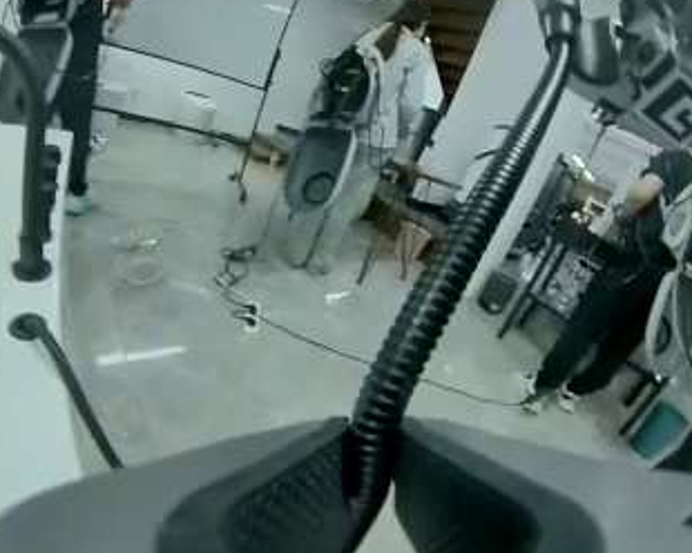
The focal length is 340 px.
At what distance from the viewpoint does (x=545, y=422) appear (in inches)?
54.92

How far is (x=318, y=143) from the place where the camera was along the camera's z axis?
1.47 metres

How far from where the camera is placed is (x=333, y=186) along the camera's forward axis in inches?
57.35

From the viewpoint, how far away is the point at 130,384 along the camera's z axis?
88.8 centimetres

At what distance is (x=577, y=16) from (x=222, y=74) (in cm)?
248.6

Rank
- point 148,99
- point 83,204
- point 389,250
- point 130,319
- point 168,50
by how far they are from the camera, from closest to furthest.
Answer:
point 130,319
point 83,204
point 168,50
point 389,250
point 148,99

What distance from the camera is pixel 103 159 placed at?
2129mm

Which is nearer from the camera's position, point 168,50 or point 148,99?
point 168,50

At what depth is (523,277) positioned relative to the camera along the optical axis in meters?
2.26

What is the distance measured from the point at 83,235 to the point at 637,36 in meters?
1.86

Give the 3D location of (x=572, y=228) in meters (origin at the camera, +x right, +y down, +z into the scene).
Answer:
(1.229, -0.251, 1.582)

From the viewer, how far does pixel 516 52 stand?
89.14 inches

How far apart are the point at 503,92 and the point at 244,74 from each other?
2.11m

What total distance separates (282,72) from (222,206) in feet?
9.23

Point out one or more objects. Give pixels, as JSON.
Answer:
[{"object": "hose", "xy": [445, 266]}]

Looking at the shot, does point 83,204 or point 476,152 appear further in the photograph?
point 476,152

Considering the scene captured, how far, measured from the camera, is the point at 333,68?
1393 mm

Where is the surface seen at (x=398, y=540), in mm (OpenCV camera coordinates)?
(130, 727, 787)
